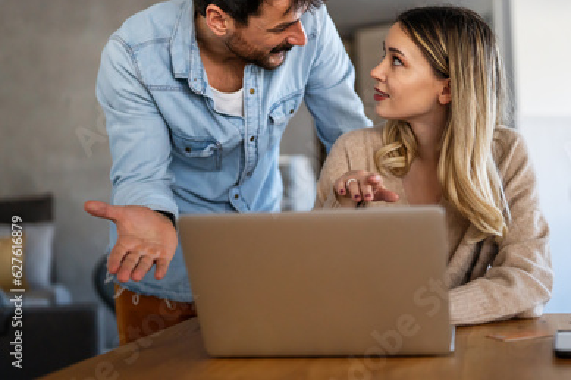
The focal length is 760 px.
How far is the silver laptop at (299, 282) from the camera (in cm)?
101.5
